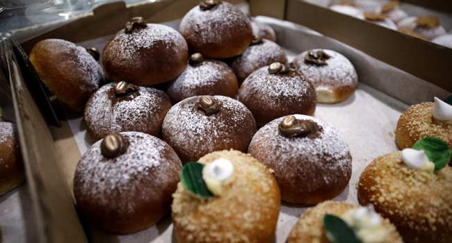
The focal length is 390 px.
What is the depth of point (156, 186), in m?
0.299
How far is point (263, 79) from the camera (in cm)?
40.7
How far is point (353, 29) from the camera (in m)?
0.484
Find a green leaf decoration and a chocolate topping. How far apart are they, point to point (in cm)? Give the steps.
Green leaf decoration: at (195, 180), depth ≈ 26.8 cm
Chocolate topping: at (295, 126), depth ≈ 32.3 cm
Offset across the image ≈ 8.8 cm
Depth offset = 32.3 − 26.8 = 5.5 cm
Total distance = √(offset across the image² + depth offset²) = √(8.8² + 5.5²) = 10.4 cm
